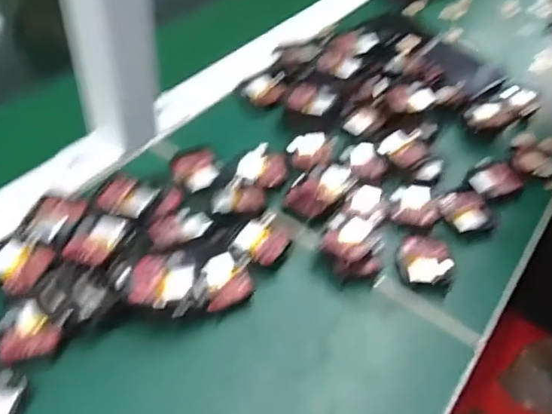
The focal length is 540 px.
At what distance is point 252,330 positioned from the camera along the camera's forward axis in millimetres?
356

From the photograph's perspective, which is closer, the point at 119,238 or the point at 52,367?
the point at 52,367

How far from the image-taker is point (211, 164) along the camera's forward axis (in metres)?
0.437

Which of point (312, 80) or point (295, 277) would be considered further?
point (312, 80)

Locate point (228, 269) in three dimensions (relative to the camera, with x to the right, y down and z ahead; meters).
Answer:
(-0.032, 0.042, 0.365)

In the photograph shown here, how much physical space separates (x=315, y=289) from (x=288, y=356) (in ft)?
0.164

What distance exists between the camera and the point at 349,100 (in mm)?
496

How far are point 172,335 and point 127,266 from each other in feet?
0.172

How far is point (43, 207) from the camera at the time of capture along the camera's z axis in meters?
0.387

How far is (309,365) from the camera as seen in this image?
34.7 cm

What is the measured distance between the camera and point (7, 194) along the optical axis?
1.297 feet

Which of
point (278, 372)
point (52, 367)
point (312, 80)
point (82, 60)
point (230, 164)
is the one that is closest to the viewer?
point (52, 367)

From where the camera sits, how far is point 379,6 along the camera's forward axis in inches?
25.90

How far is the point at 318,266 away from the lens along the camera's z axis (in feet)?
1.267

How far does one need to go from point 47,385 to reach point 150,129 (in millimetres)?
218

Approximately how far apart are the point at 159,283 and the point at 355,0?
0.490 meters

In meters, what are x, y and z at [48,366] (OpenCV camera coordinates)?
(-0.131, 0.092, 0.311)

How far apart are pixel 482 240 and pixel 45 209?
0.328 meters

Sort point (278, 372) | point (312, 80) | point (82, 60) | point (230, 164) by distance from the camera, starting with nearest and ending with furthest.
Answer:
point (278, 372)
point (82, 60)
point (230, 164)
point (312, 80)

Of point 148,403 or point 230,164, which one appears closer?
point 148,403

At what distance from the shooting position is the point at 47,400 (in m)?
0.302

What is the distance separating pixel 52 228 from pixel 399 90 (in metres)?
0.322

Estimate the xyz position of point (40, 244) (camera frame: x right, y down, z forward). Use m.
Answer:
(-0.161, 0.026, 0.369)
